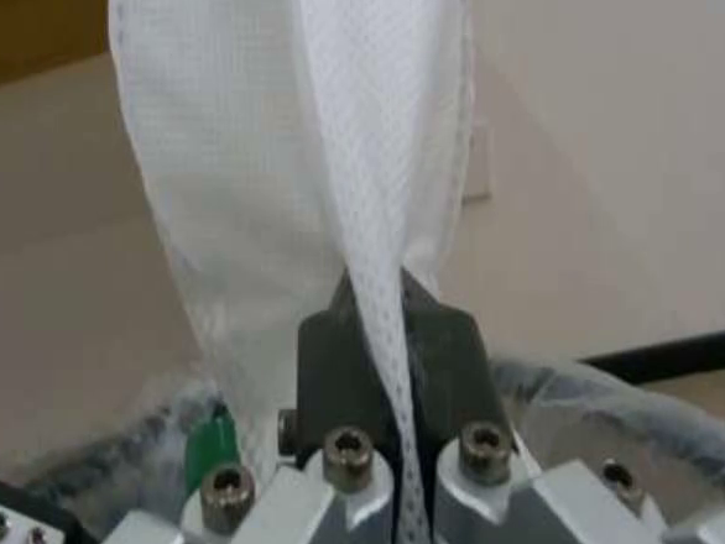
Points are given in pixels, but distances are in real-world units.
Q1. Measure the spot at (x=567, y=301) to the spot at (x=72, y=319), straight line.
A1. About 85.1 centimetres

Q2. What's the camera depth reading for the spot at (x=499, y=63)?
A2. About 93.5 centimetres

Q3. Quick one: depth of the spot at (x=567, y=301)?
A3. About 100.2 centimetres

